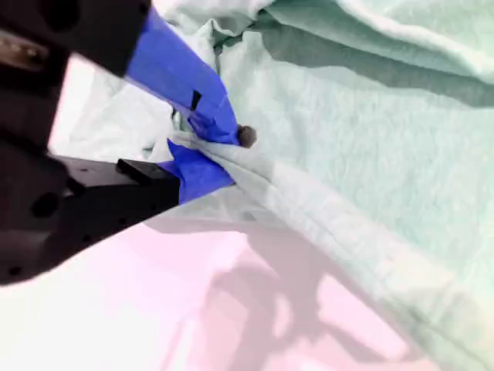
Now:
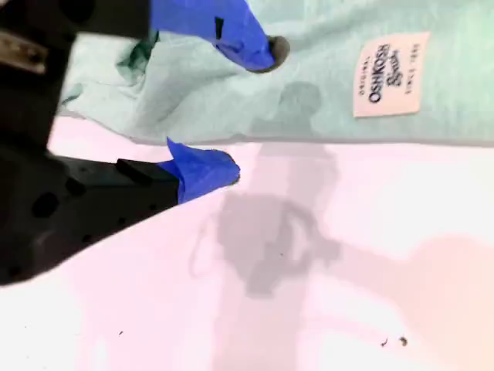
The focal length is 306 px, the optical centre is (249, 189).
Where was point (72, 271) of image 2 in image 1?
[43, 342]
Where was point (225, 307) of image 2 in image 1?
out of view
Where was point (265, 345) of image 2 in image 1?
out of view
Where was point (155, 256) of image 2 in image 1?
[144, 339]
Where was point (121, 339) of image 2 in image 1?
out of view
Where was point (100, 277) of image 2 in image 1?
[74, 354]
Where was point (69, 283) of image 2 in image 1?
[34, 356]
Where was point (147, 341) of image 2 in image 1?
out of view
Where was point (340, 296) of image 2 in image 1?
out of view
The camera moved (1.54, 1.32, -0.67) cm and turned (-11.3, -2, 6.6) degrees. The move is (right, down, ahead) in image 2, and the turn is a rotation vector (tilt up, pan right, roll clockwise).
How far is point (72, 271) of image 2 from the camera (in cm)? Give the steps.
In image 1: (43, 342)
Lens distortion: small
With the camera's turn undone = (43, 342) rotated by (11.3, 2, -6.6) degrees = (87, 290)
Parallax in y = 290 - 271 = 19 px
Pixels from centre = 290 - 189 = 101 px
Depth = (focal length × move down - pixels from centre × move ahead) / parallax = (306 × 1.32 - 101 × (-0.67)) / 19 = (403.92 - (-67.67)) / 19 = 471.59 / 19 = 24.8 cm
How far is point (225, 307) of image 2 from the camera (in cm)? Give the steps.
In image 1: out of view, so can't triangulate
Depth by eye ≈ 19.0 cm
